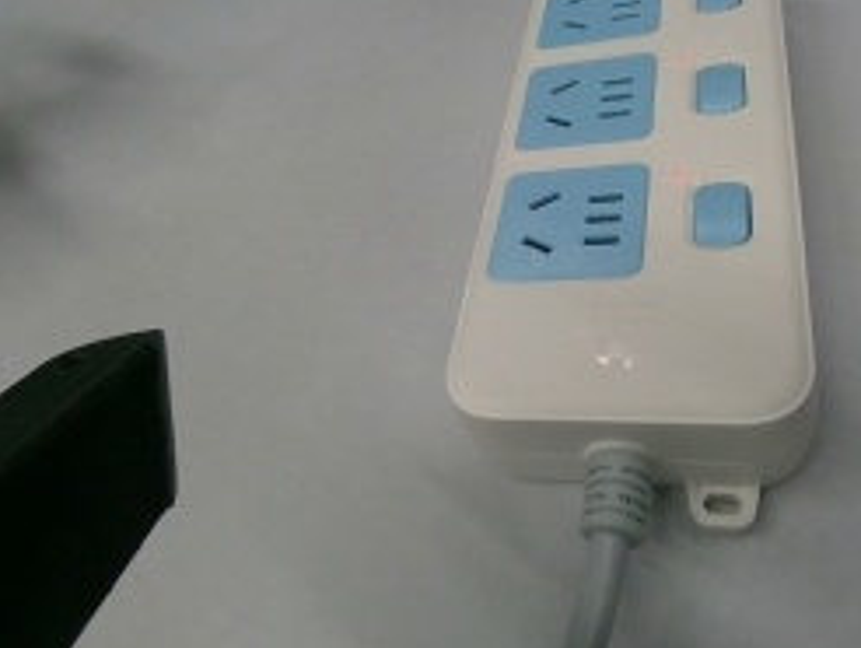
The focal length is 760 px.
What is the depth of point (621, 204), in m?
0.171
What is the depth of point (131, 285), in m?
0.262
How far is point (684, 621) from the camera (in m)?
0.141
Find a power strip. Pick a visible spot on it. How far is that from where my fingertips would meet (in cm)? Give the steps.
Where the fingertips would meet: pixel (517, 341), depth ≈ 11.2 cm
Power strip: pixel (635, 208), depth ≈ 16.9 cm
Forward = object depth − fingertip depth = 16.9 − 11.2 = 5.7 cm
Right of the fingertips ≈ 3.1 cm
Down from the fingertips ≈ -2.6 cm
Distance = √(forward² + right² + down²) = √(5.7² + 3.1² + (-2.6)²) = 7.0 cm
